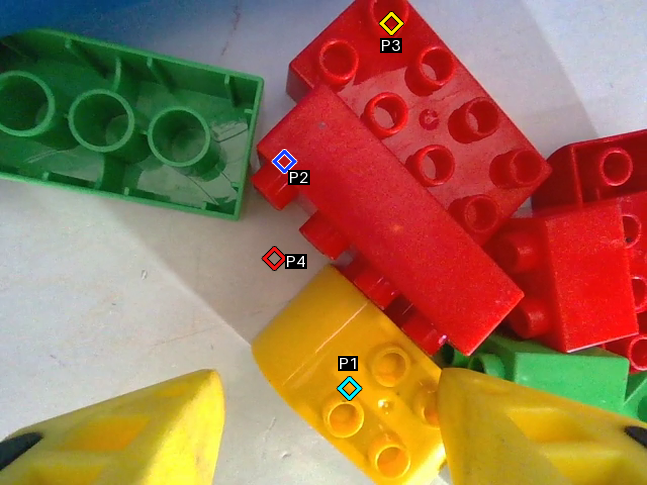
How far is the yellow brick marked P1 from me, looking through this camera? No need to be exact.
Maybe 9cm.
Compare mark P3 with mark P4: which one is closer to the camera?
Closer: mark P3
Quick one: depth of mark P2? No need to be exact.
About 8cm.
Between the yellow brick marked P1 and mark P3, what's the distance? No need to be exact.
Just about 8cm.
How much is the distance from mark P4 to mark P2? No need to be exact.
It's about 4cm.
